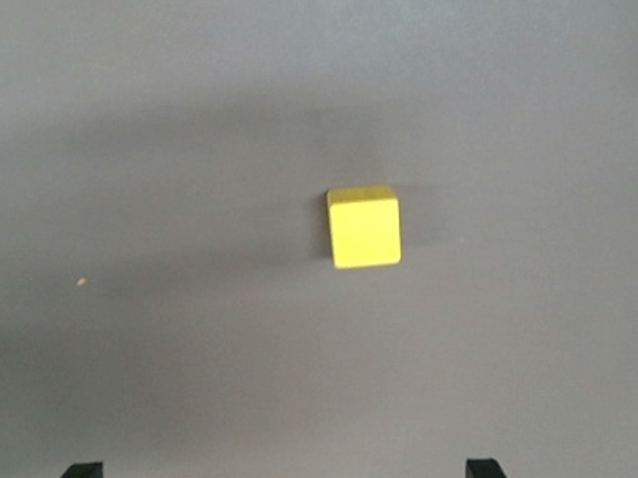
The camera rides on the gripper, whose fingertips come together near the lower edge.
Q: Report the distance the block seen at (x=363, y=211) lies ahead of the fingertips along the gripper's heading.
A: Approx. 28.7 centimetres.
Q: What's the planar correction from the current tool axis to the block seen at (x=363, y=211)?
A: 4.0 centimetres to the right / 5.4 centimetres up.
